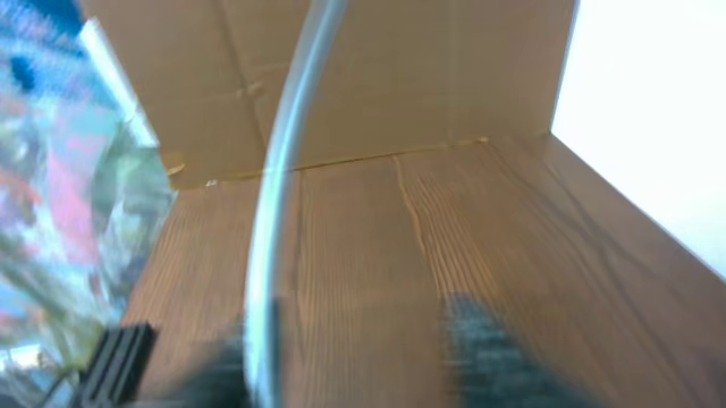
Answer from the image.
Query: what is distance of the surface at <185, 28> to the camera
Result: 615mm.
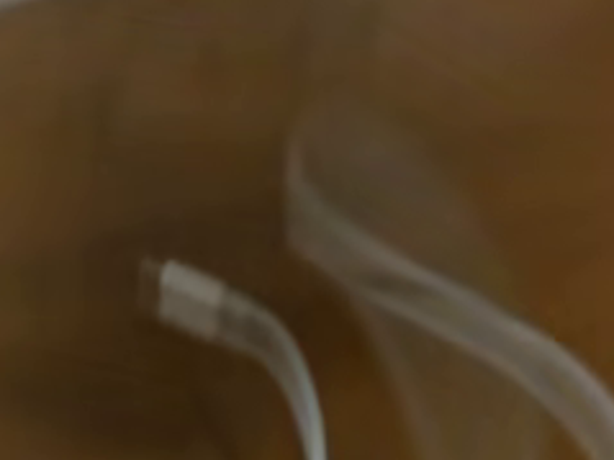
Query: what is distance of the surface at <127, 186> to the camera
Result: 247mm.
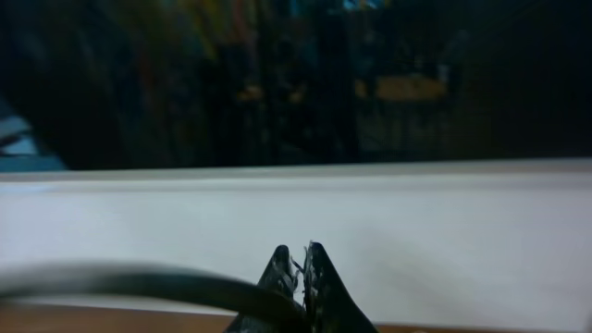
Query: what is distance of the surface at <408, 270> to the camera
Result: 620mm.
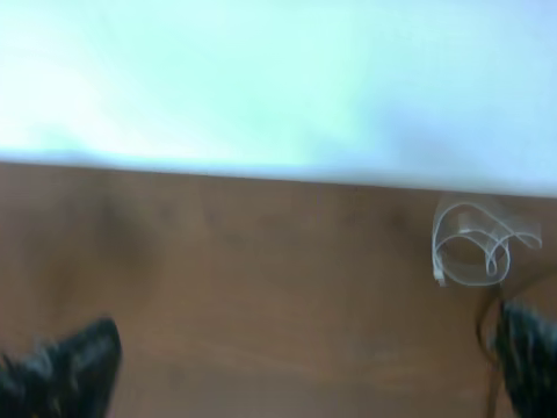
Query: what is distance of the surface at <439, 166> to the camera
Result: 645mm.
